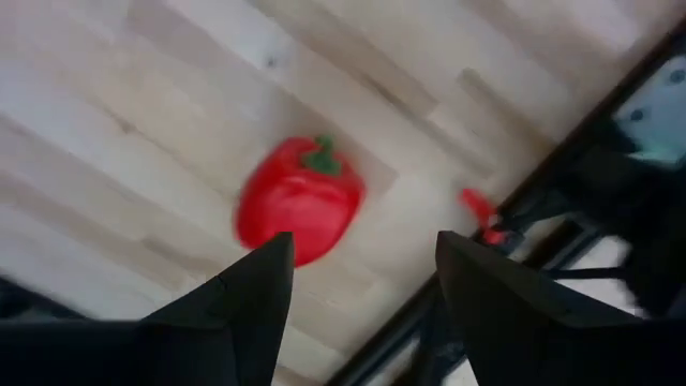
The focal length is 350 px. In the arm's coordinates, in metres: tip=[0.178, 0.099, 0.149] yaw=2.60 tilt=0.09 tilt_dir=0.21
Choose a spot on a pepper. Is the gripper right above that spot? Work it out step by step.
Pepper: at (297, 209)
Where the gripper would land: (372, 126)
Gap right in the image ≈ -0.043 m
Gap up in the image ≈ -0.033 m
Image right, in the arm's axes = (cos(yaw), sin(yaw)) = (cos(2.60), sin(2.60)) = (-0.857, 0.516)
Image up, in the arm's axes = (-sin(yaw), cos(yaw)) = (-0.516, -0.857)
Move = gap right * image right + gap up * image up = -0.043 * (-0.857, 0.516) + (-0.033) * (-0.516, -0.857) = (0.054, 0.006) m
New position = tip + move = (0.178, 0.099) + (0.054, 0.006) = (0.232, 0.105) m
Length of the move = sqrt(0.054^2 + 0.006^2) = 0.054 m
Lined up (within 0.02 m)? 0.054 >= 0.02, so no
